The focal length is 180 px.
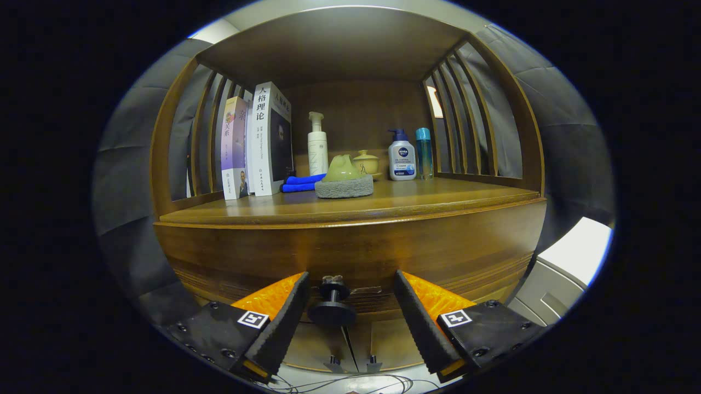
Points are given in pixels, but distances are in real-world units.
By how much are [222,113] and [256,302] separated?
436mm

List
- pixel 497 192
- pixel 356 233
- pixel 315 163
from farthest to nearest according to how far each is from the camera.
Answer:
pixel 315 163, pixel 497 192, pixel 356 233

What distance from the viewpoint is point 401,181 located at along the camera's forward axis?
38.5 cm

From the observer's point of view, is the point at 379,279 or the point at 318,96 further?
the point at 318,96

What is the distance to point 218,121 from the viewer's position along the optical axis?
27.4cm

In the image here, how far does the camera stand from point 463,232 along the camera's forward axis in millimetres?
134

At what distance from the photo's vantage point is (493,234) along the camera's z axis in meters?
0.136

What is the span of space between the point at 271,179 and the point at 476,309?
0.329 m

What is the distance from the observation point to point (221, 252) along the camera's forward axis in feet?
0.427

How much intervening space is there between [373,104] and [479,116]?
302mm

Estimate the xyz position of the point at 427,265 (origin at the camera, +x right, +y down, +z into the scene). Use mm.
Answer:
(63, 61, 138)

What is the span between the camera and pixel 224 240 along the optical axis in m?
0.128

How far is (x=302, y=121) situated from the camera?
441 mm

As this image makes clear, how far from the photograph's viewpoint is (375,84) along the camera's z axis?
426 mm

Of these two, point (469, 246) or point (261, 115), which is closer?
point (469, 246)

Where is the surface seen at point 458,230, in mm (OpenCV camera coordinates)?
(88, 25, 133)

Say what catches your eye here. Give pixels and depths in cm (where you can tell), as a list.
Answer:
- drawer [350,249]: 13.3 cm
- white pump bottle [317,145]: 36.0 cm
- small lidded pot [366,162]: 38.0 cm
- teal bottle [423,153]: 38.8 cm
- grey sponge [344,188]: 20.5 cm
- countertop [438,197]

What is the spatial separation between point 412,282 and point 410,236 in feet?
0.137
